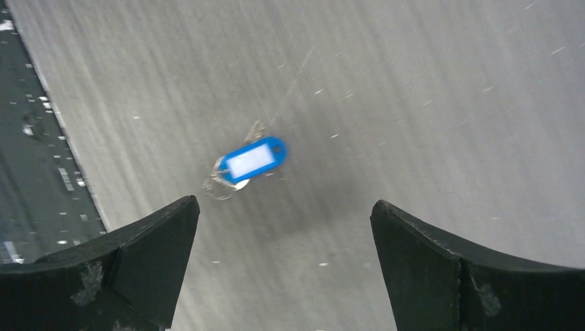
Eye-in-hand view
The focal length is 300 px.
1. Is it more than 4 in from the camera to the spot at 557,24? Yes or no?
yes
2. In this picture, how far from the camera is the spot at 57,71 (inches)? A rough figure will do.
around 8 in
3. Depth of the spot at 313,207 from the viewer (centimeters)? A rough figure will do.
around 22 cm
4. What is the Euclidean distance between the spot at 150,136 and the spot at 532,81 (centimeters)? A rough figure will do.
around 30 cm
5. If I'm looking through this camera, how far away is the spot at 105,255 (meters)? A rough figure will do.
around 0.08 m
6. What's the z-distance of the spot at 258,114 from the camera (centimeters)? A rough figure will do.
around 21 cm
